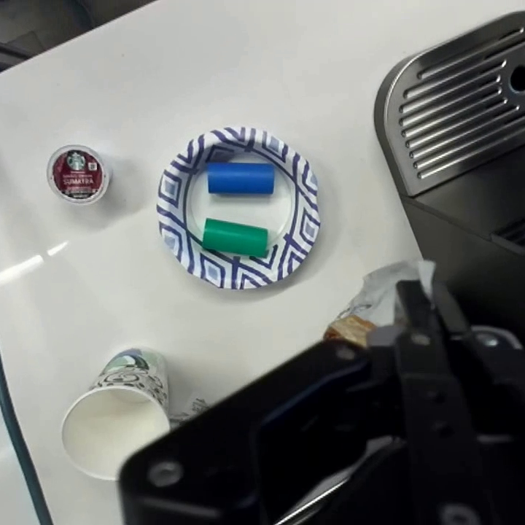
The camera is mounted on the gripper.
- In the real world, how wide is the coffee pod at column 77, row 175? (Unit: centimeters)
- 5.0 centimeters
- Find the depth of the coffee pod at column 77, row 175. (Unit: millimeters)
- 453 millimeters
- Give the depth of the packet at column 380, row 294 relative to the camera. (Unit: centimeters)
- 17.2 centimeters
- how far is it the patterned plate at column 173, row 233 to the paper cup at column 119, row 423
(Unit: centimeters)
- 19.3 centimeters
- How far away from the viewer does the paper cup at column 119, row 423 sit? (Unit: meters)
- 0.518 meters
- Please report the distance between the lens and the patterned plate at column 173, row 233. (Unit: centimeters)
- 49.1 centimeters
